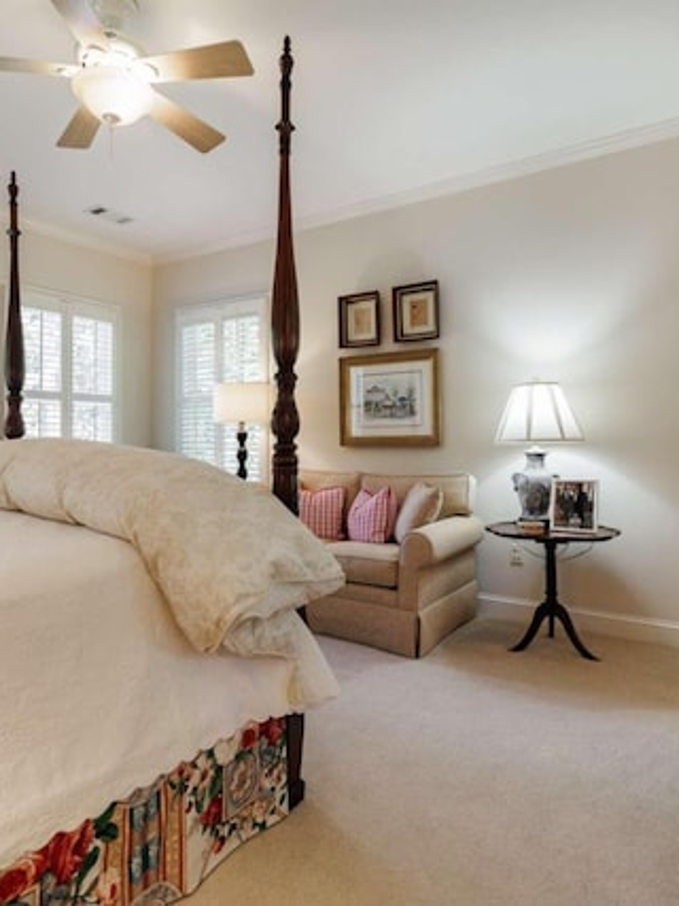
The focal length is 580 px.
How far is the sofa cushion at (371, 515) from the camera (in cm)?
360.5
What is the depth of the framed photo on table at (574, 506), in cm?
313.5
